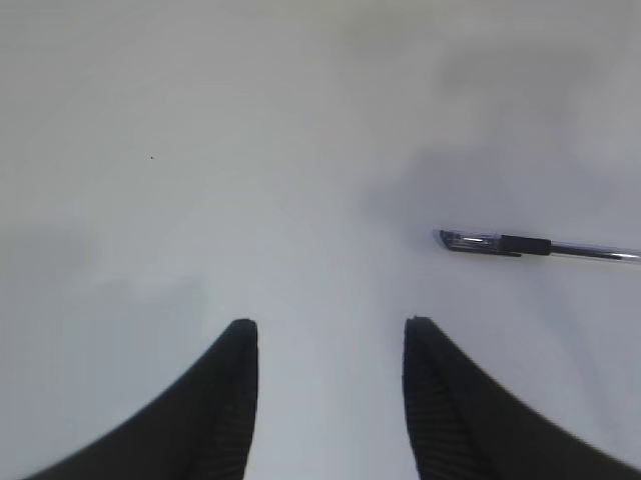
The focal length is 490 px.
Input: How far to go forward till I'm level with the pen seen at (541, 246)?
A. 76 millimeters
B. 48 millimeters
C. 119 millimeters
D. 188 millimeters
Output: D.
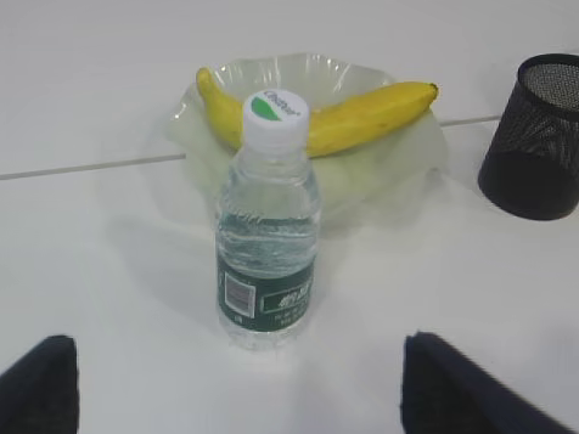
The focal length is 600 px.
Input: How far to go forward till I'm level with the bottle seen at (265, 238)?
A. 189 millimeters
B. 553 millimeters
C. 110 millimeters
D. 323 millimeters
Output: A.
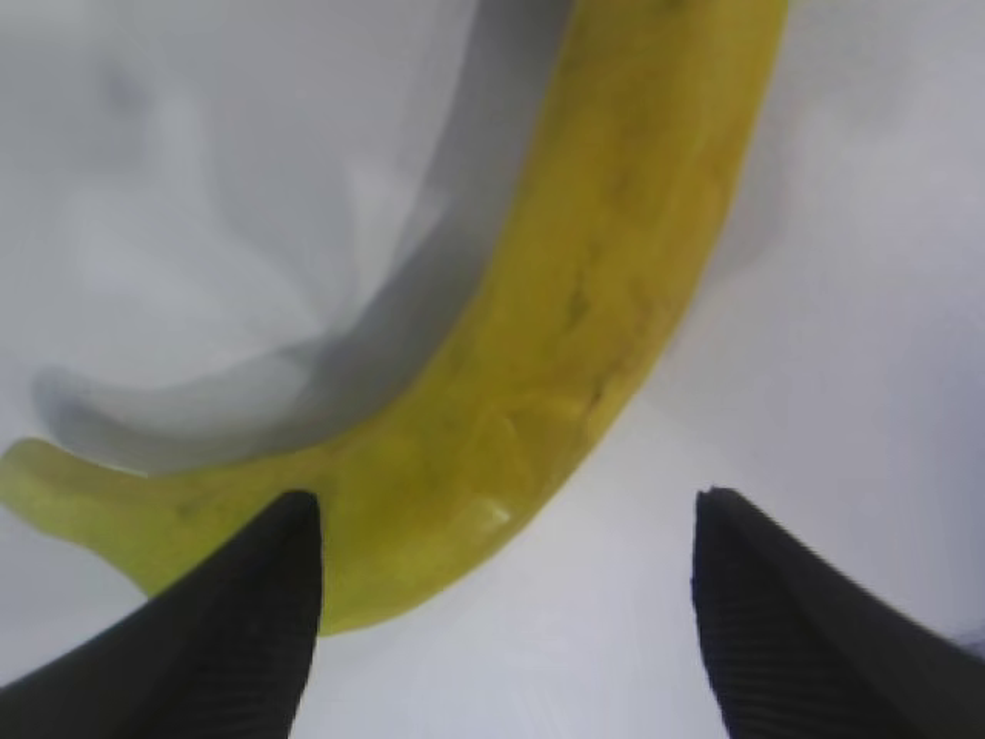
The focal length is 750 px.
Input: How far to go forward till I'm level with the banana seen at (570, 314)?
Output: 8 millimeters
